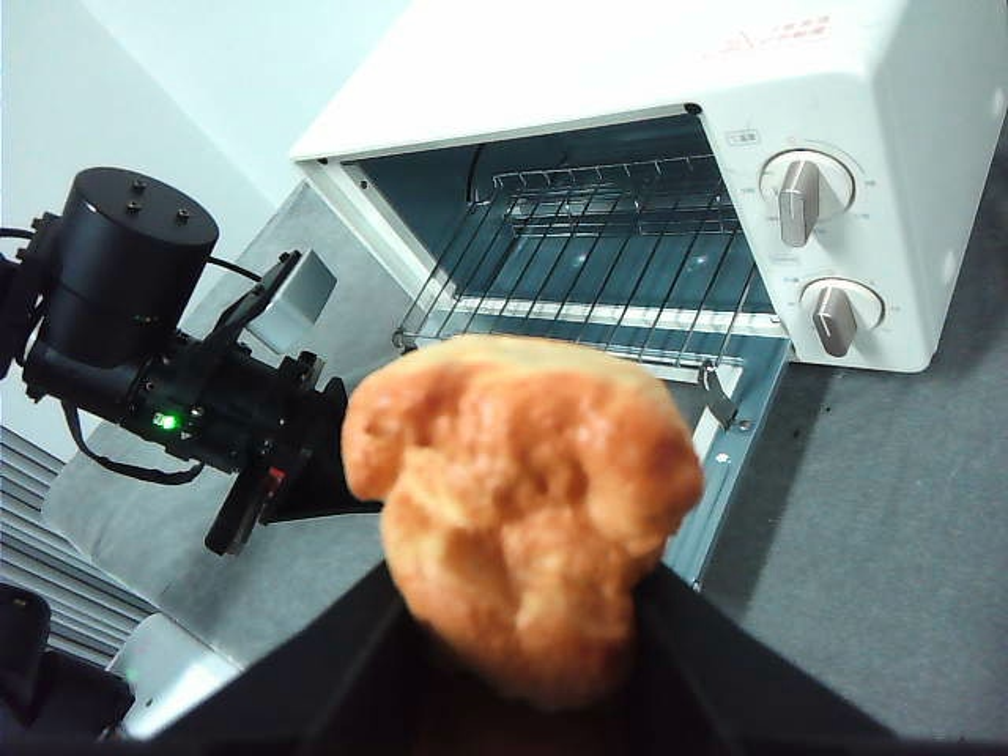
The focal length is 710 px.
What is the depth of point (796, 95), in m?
0.258
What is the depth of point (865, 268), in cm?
31.2
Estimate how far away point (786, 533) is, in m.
0.370
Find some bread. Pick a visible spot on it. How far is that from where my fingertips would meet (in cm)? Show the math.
Where the fingertips would meet: at (522, 546), depth: about 12.3 cm
Bread: at (529, 463), depth: about 8.4 cm
Ahead = object depth - fingertip depth = 8.4 - 12.3 = -3.9 cm
Right of the fingertips: about 0.1 cm
Down from the fingertips: about -1.9 cm
Total distance = sqrt(ahead^2 + right^2 + down^2) = sqrt((-3.9)^2 + 0.1^2 + (-1.9)^2) = 4.3 cm
